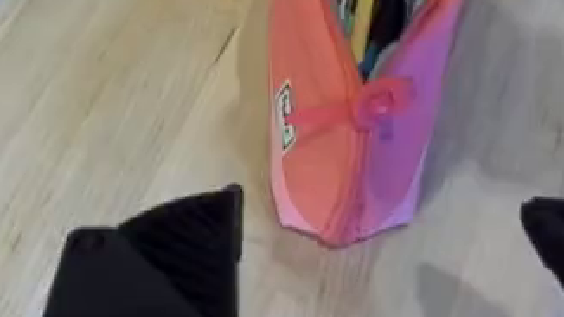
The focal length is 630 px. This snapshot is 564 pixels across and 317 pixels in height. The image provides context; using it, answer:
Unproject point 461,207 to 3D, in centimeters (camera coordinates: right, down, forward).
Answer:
(10.2, 2.8, 36.9)

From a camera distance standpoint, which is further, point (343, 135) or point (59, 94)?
point (59, 94)

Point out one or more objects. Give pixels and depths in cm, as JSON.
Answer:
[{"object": "bag", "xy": [317, 99], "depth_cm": 30.5}]

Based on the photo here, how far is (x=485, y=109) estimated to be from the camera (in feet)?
1.29

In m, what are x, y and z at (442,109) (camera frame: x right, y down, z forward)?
(0.097, -0.030, 0.392)

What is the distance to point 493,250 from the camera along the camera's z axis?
36.0cm

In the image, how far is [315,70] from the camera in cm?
30.6

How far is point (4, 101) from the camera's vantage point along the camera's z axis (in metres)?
0.39

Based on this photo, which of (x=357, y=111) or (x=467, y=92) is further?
(x=467, y=92)

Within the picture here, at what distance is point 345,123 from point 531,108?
6.40 inches

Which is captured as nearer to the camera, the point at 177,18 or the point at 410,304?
the point at 410,304

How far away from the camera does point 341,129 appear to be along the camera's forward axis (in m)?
0.29

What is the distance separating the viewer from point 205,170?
37.2cm

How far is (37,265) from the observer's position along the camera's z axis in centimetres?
34.8

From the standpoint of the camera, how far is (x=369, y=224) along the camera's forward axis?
332mm

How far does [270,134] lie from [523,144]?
0.15 m

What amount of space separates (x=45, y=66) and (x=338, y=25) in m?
0.20

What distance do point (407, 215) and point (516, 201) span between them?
0.220 feet
